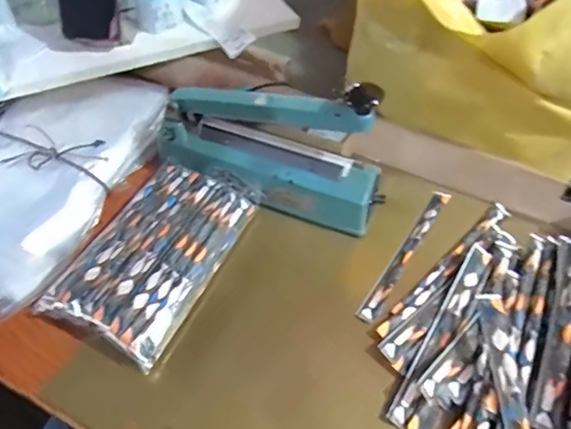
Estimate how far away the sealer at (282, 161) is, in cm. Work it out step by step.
Edge pixels: (162, 124), (374, 122)
Actual size ≈ 26.7 cm
Size in the image = √((374 − 162)² + (124 − 122)²) = 212 px
Focal length ≈ 480 px
Depth = focal length × actual size ÷ size in the image = 480 × 26.7 ÷ 212 = 60.5 cm
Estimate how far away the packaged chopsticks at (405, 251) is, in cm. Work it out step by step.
Edge pixels: (446, 194), (362, 321)
Actual size ≈ 19.4 cm
Size in the image = √((446 − 362)² + (321 − 194)²) = 152 px
Depth = focal length × actual size ÷ size in the image = 480 × 19.4 ÷ 152 = 61.3 cm
